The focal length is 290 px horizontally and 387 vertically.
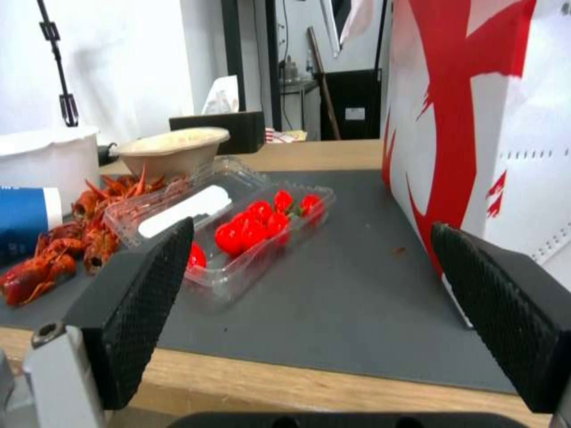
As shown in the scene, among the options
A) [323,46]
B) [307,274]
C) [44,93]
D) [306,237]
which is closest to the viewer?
[307,274]

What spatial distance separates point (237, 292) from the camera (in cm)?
26.6

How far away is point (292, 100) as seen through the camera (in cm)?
181.6

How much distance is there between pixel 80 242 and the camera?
34.0cm

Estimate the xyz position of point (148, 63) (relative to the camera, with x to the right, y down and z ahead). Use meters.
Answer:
(-0.382, -0.310, 0.782)

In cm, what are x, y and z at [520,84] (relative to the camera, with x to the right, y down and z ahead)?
(13.3, -5.6, 16.4)

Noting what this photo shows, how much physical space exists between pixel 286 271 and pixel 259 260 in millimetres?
30

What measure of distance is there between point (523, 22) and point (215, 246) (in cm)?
30.1

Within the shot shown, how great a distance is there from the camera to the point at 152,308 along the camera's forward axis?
9.1 cm

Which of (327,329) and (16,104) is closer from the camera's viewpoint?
(327,329)

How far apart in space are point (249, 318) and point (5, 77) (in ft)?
4.119

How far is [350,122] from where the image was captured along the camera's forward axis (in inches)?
105.71

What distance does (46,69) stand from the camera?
0.925m

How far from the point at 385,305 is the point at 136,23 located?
0.897m

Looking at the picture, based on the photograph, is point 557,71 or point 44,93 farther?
point 44,93

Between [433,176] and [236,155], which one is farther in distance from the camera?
[236,155]

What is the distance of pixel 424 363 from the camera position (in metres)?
0.195

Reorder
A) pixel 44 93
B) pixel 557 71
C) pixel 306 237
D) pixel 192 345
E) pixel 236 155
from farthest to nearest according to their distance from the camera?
pixel 44 93 > pixel 236 155 > pixel 306 237 > pixel 192 345 > pixel 557 71

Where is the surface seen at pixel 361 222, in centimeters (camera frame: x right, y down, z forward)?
(9.4, 0.8, 36.9)

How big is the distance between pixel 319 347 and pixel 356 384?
1.39 inches

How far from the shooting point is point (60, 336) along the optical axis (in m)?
0.068

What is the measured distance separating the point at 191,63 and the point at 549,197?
2.817 feet

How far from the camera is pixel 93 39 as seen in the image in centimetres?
85.7
